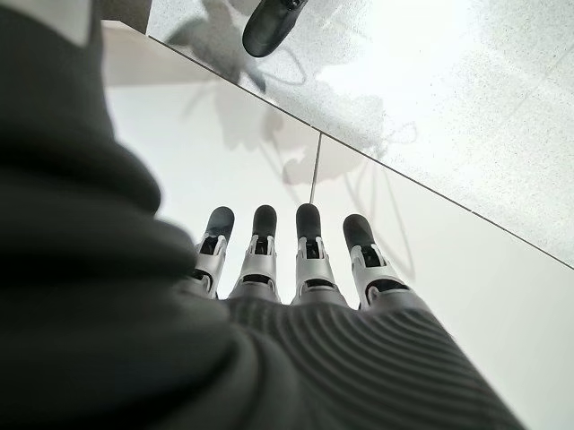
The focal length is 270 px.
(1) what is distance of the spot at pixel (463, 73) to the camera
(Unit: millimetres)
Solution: 454 millimetres.
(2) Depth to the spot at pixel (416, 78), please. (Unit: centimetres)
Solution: 47.1 centimetres.
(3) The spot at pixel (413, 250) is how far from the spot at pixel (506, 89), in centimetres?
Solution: 38.4 centimetres.
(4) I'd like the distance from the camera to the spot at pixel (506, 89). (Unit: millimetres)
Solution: 454 millimetres.
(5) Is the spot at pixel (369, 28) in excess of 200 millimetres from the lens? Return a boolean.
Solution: True
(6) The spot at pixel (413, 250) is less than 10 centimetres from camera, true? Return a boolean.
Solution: False
